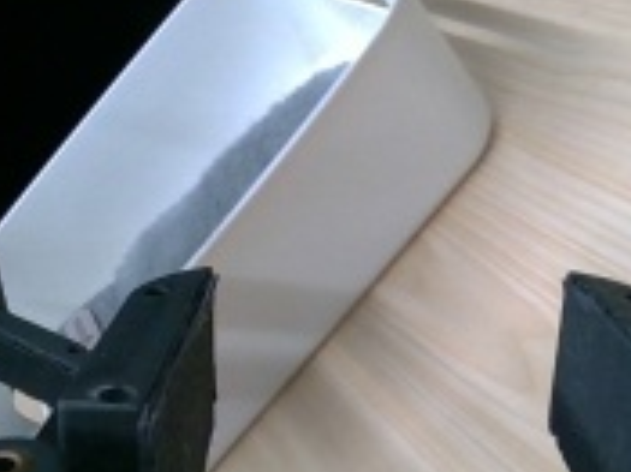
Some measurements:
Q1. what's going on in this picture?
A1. a white bin with something grey and fuzzy inside sits on a light wood-grain surface, with black gripper fingers at the edges of the view.

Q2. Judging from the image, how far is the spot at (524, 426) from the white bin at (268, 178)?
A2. 0.135 m

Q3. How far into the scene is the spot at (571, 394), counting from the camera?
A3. 0.096 m

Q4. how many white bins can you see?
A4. there's one white bin.

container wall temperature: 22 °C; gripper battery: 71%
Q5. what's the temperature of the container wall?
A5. 22 °C

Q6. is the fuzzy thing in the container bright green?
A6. no, the fuzzy thing is grey.

